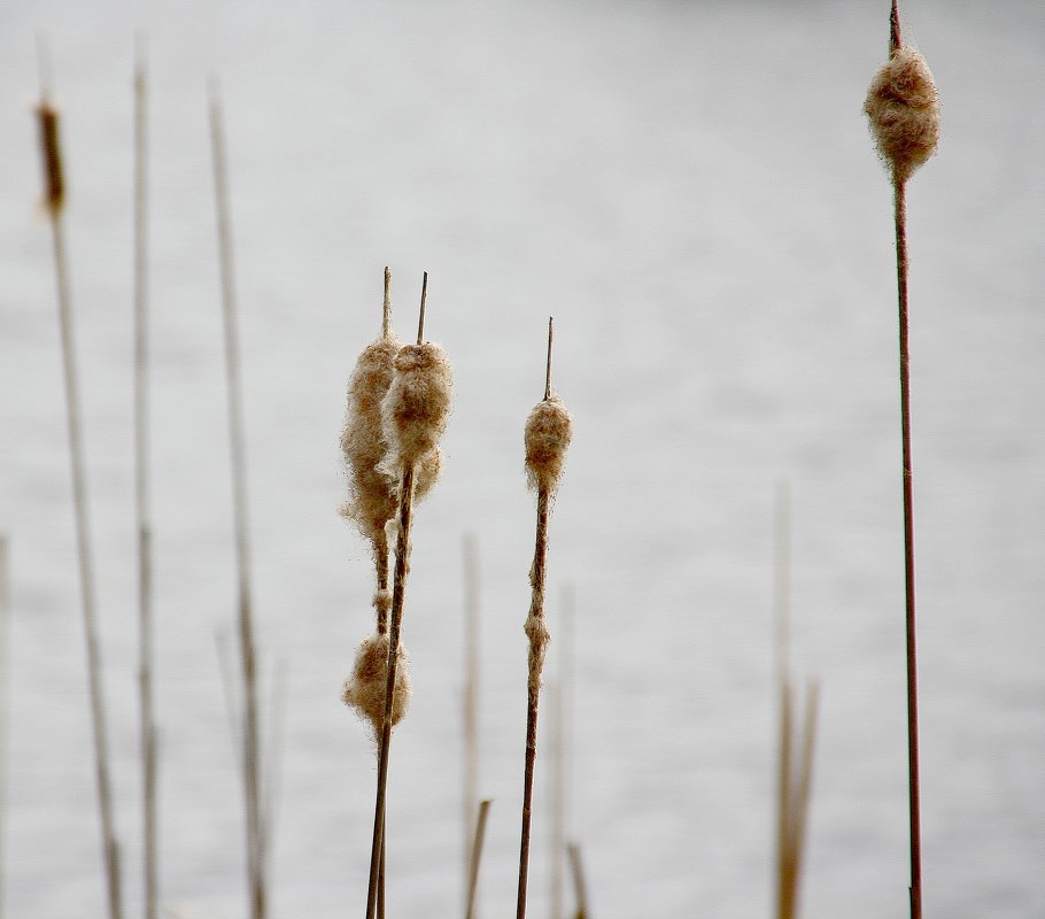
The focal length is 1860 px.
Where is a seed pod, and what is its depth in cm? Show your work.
Pixel: (369, 440)
Endpoints: (366, 537), (371, 344)
Apparent size = √((371 - 366)² + (537 - 344)²) = 193 px
True size ≈ 11.3 cm
Depth = focal length · true size / apparent size = 1860 · 11.3 / 193 = 108.9 cm
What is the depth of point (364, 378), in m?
1.079
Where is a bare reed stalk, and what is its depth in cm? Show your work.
Pixel: (469, 705)
Endpoints: (469, 912), (472, 533)
Apparent size = √((472 - 469)² + (912 - 533)²) = 379 px
True size ≈ 31.4 cm
Depth = focal length · true size / apparent size = 1860 · 31.4 / 379 = 154.1 cm
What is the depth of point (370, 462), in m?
1.098
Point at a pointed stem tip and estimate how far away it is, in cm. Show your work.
Pixel: (549, 360)
Endpoints: (546, 401), (551, 316)
Apparent size = √((551 - 546)² + (401 - 316)²) = 85 px
True size ≈ 4.7 cm
Depth = focal length · true size / apparent size = 1860 · 4.7 / 85 = 102.8 cm
